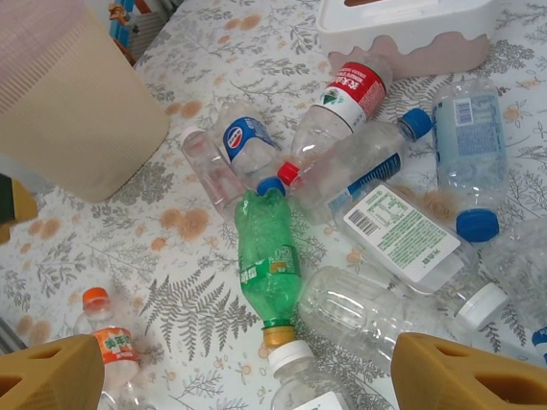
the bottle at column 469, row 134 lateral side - right
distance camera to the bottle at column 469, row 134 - 13.6 inches
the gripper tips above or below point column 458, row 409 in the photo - above
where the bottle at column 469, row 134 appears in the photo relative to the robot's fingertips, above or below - above
